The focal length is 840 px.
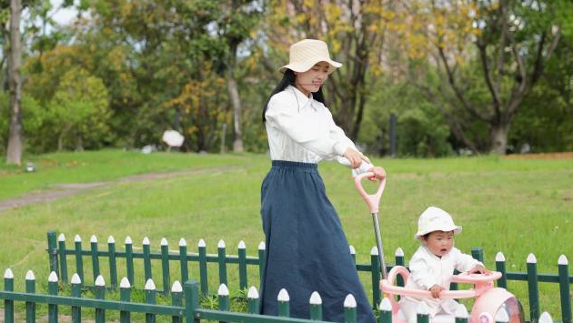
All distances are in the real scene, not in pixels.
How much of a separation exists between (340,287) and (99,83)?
33.5 meters

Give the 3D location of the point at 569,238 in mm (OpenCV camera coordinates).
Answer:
(2679, 731, 7915)

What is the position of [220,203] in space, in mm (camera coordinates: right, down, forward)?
(-939, 596, 11967)

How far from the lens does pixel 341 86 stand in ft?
95.4

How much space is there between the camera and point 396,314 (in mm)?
4478

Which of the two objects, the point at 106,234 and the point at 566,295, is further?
the point at 106,234

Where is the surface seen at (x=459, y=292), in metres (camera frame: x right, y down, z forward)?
(0.84, 0.63, 4.04)

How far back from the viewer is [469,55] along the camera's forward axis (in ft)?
109

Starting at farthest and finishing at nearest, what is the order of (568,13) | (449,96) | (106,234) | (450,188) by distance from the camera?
(449,96), (568,13), (450,188), (106,234)

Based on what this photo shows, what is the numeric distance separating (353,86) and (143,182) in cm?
1334

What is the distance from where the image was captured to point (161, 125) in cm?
4123

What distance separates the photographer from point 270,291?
4.61 metres

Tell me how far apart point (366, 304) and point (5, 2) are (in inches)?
782

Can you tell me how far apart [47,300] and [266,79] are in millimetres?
31833

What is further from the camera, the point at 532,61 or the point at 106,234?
the point at 532,61

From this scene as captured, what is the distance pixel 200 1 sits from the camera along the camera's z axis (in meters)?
28.8

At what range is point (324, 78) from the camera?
4.68 m

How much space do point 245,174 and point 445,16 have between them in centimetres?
1023

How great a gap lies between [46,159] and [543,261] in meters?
17.5

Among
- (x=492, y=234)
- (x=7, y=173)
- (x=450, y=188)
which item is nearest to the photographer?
(x=492, y=234)

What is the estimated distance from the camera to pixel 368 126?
45690mm

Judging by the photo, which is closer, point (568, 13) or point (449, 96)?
point (568, 13)

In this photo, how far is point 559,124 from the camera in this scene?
3228 centimetres
